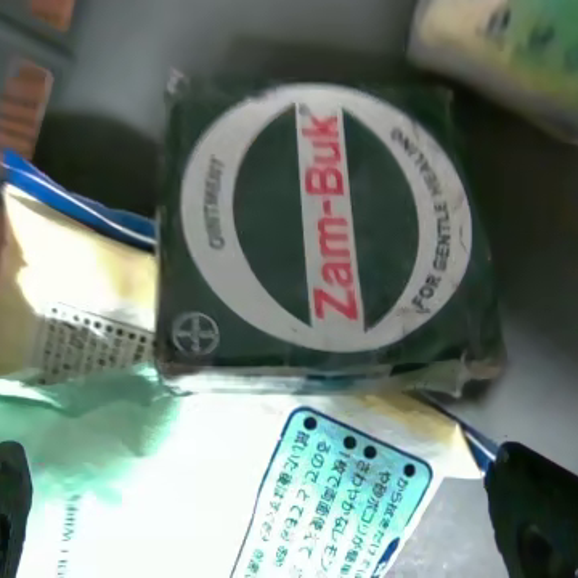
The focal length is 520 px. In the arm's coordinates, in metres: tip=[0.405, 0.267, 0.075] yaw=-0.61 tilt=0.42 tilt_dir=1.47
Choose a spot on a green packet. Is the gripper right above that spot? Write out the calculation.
Green packet: pixel (323, 495)
Where the gripper would land: (268, 435)
Gap right in the image ≈ 0.013 m
Gap up in the image ≈ -0.014 m
Image right, in the arm's axes = (cos(yaw), sin(yaw)) = (cos(-0.61), sin(-0.61)) = (0.820, -0.573)
Image up, in the arm's axes = (-sin(yaw), cos(yaw)) = (0.573, 0.820)
Move = gap right · image right + gap up · image up = 0.013 · (0.820, -0.573) + (-0.014) · (0.573, 0.820) = (0.003, -0.019) m
Target = tip + move = (0.405, 0.267) + (0.003, -0.019) = (0.408, 0.248) m
Length of the move = √(0.003² + (-0.019)²) = 0.019 m
Lined up (within 0.02 m)? 0.019 < 0.02, so yes
